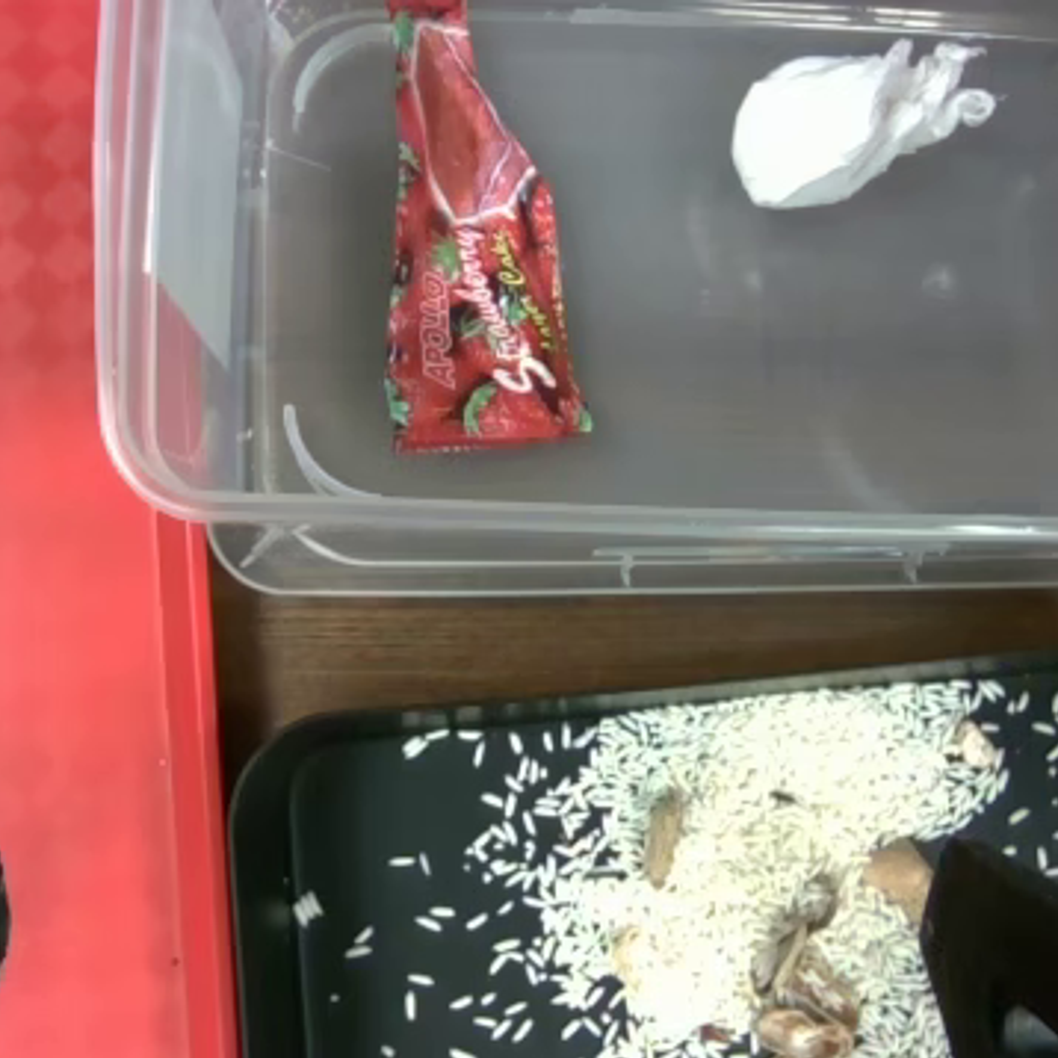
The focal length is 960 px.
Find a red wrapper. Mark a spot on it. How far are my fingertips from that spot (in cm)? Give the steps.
Where the fingertips would meet: pixel (462, 881), depth ~ 9.5 cm
Red wrapper: pixel (474, 267), depth ~ 26.7 cm
Forward = object depth - fingertip depth = 26.7 - 9.5 = 17.2 cm
Right of the fingertips ~ 0.3 cm
Down from the fingertips ~ -10.8 cm
Distance = sqrt(forward**2 + right**2 + down**2) = sqrt(17.2**2 + 0.3**2 + (-10.8)**2) = 20.3 cm
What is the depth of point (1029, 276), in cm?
29.9
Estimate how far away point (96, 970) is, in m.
0.251
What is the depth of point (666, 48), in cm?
29.9
